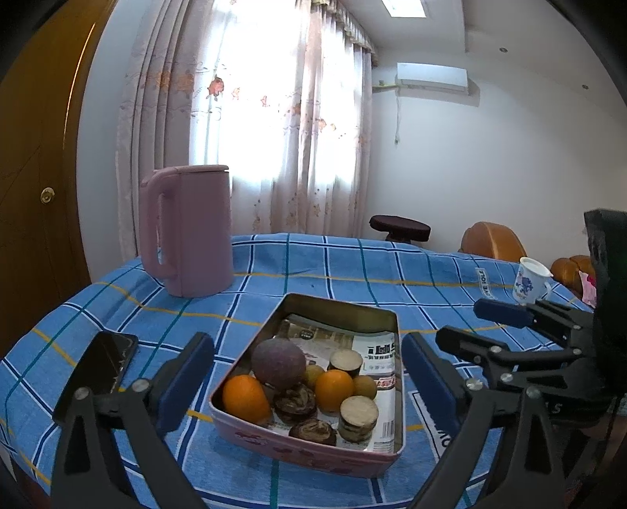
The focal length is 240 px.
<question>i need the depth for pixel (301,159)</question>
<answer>Somewhere near 58 in.</answer>
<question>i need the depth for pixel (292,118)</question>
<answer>Somewhere near 50 in.</answer>
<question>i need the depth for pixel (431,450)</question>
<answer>Somewhere near 6 in.</answer>
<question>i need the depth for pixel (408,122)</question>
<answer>Somewhere near 84 in.</answer>
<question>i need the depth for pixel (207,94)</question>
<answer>Somewhere near 32 in.</answer>
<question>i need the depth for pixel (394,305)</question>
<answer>Somewhere near 15 in.</answer>
